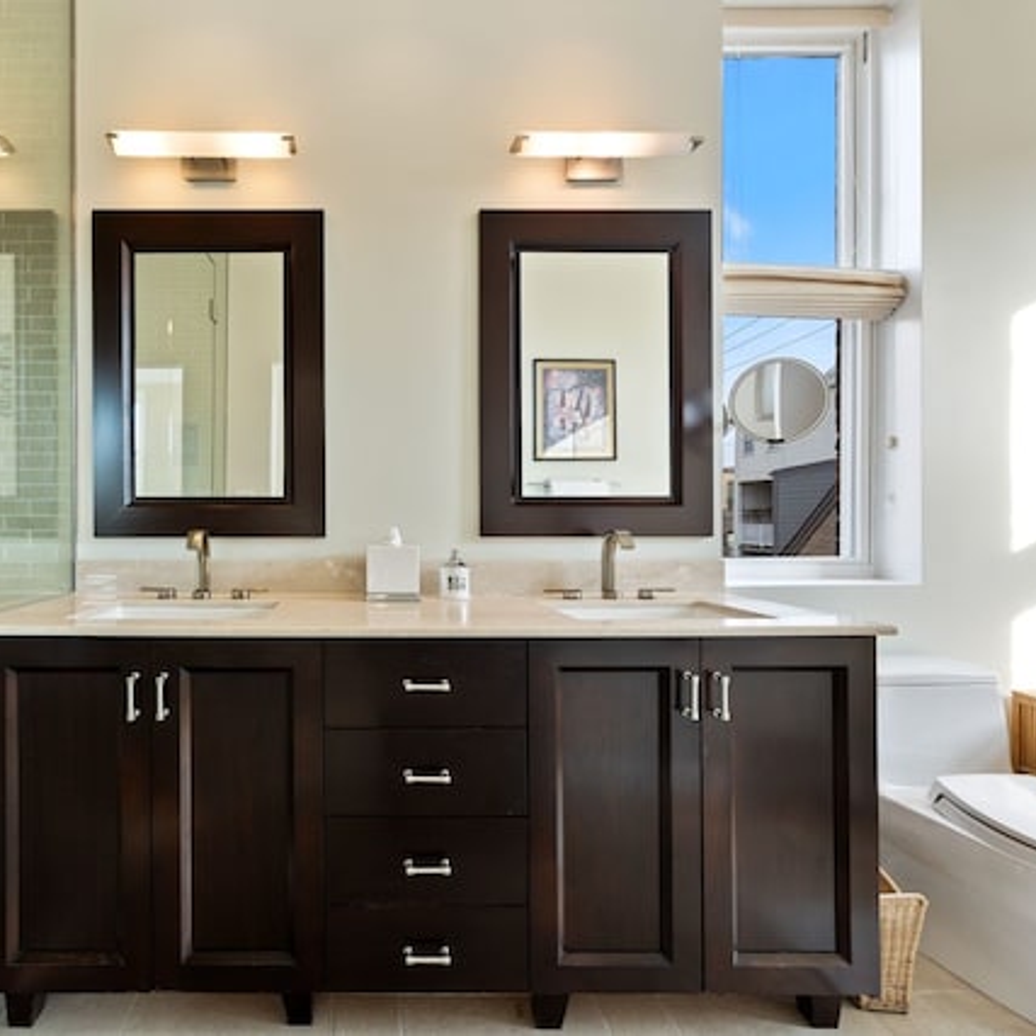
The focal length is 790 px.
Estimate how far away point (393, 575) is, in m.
2.025
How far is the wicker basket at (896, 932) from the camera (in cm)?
173.0
